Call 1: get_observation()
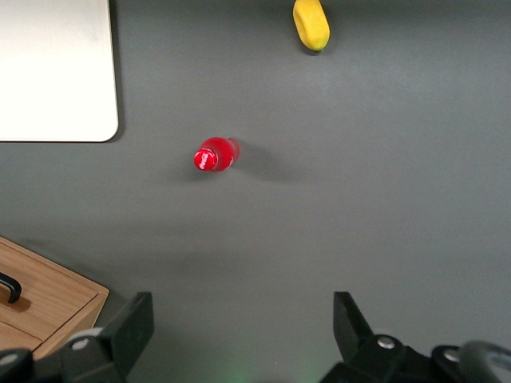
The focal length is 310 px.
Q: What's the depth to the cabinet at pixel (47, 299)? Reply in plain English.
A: I'd estimate 53.4 centimeters.
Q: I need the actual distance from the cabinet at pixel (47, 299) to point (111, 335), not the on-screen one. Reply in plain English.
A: It's about 55.0 centimeters.
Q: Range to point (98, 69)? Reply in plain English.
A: I'd estimate 54.6 centimeters.
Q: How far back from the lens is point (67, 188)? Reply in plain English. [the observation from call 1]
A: The depth is 58.6 centimeters.
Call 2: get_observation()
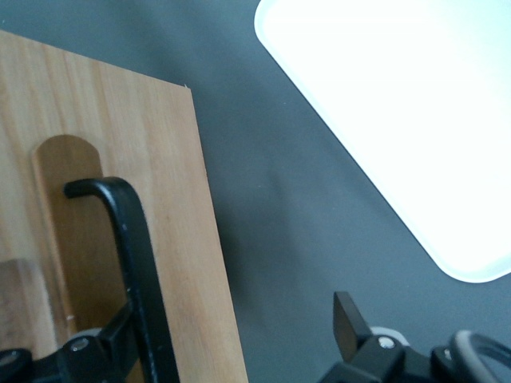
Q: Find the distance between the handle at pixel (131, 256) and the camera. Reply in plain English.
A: I'd say 11.7 centimeters.
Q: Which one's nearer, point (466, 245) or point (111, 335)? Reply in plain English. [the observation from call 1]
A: Should be point (111, 335).
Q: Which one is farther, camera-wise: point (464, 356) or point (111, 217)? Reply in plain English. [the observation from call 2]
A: Point (111, 217) sits farther back.
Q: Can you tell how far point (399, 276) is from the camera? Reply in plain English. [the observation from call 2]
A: About 33.7 centimeters from the camera.
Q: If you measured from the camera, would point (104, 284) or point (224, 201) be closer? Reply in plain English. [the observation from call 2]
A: I'd say point (104, 284).
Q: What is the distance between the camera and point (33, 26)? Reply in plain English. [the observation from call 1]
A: Depth: 53.3 centimeters.
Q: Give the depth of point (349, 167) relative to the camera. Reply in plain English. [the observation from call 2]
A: I'd say 34.5 centimeters.
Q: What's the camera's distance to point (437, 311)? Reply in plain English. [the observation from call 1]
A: About 62.7 centimeters from the camera.
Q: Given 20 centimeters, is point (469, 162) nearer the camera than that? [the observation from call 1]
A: no
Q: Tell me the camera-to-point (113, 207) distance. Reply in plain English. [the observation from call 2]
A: It's about 11.9 centimeters away.
